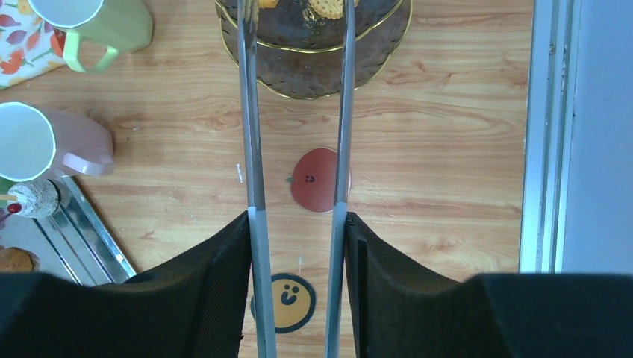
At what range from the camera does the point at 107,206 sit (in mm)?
446

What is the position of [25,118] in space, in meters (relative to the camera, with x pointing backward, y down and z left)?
(-0.345, -0.063, 0.313)

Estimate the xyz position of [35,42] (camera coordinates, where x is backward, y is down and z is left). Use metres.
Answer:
(-0.418, -0.178, 0.365)

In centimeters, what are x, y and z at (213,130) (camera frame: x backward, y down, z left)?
(-43.3, -6.4, 13.6)

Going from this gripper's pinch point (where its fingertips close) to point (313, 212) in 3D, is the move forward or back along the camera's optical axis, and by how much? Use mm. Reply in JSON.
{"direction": "forward", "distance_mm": 283}

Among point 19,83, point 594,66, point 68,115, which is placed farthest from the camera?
point 19,83

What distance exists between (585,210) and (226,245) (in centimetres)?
49.5

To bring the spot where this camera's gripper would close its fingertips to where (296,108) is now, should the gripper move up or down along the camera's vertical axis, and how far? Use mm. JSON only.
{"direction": "up", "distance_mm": 111}

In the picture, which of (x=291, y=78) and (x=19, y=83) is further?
(x=19, y=83)

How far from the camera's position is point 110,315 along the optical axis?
4.5cm

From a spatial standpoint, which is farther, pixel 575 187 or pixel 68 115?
pixel 575 187

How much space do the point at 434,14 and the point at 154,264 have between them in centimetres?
50.6

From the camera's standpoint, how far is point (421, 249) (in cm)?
42.8

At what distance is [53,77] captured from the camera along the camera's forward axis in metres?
0.440

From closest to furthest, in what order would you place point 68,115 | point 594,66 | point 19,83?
point 68,115
point 594,66
point 19,83

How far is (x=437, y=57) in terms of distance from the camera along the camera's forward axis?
0.414 metres

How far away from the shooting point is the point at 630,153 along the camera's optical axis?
1.170ft

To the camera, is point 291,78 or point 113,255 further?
point 113,255

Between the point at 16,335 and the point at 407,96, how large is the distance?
43.3cm

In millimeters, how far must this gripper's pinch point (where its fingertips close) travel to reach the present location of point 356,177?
286

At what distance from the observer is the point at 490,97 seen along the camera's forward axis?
0.413m

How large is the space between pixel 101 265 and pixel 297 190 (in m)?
0.300

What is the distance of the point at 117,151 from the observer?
0.441 meters

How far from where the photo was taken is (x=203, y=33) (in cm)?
42.6

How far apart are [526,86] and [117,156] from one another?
0.555 metres

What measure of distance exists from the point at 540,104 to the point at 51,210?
2.236 ft

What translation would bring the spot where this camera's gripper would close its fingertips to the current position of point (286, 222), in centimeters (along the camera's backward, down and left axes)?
(-28.6, 4.2, 3.1)
